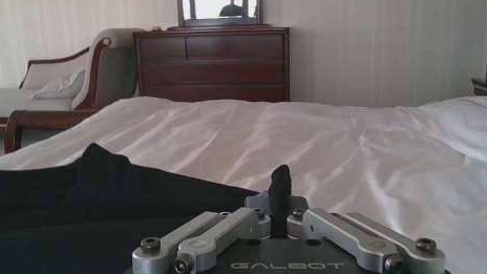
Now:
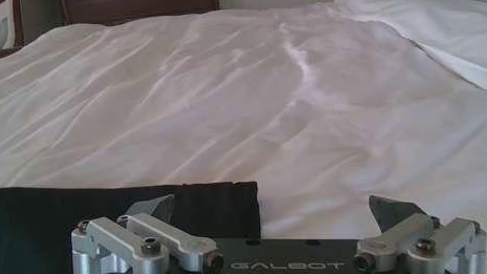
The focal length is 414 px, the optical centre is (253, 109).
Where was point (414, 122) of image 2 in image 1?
out of view
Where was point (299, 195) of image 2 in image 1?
out of view
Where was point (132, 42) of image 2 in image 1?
[194, 137]
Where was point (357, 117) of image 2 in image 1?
out of view
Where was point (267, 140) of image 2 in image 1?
out of view
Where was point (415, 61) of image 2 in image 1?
out of view
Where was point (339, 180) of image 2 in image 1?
out of view
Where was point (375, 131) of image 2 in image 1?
out of view
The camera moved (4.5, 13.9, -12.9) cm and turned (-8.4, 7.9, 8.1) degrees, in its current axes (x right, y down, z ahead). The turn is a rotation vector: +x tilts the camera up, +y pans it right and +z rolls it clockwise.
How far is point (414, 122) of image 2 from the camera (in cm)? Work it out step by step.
Same point in image 1: out of view, so can't triangulate
Depth by eye: about 48.4 cm
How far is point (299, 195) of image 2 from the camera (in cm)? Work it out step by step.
Same point in image 1: out of view, so can't triangulate
Depth by eye: about 39.8 cm
